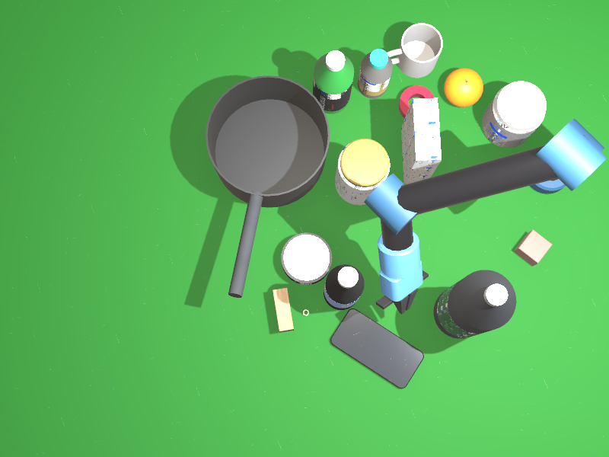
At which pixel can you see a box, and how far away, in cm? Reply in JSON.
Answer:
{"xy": [421, 140], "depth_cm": 150.6}

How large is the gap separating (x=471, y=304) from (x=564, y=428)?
37.4 centimetres

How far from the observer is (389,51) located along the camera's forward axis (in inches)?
64.54

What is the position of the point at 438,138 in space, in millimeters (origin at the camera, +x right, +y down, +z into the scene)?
(208, -140, 1507)

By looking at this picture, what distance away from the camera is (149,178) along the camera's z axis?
167.0 centimetres

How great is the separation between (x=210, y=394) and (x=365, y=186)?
431 millimetres

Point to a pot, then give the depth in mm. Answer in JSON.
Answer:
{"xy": [266, 151], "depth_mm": 1675}

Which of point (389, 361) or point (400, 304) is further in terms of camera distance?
point (389, 361)

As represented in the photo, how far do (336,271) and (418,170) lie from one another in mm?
228

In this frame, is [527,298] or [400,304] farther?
[527,298]

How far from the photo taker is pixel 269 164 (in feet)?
5.483

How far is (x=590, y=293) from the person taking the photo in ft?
5.389

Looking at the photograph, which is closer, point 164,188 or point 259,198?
point 259,198

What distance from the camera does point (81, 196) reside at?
1663mm

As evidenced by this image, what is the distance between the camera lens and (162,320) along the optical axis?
163.0cm

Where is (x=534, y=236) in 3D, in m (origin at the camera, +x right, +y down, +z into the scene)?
(0.383, 0.013, 1.617)

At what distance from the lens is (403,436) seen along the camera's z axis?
1602 mm

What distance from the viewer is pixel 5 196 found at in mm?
1663

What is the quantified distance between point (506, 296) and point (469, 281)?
80mm
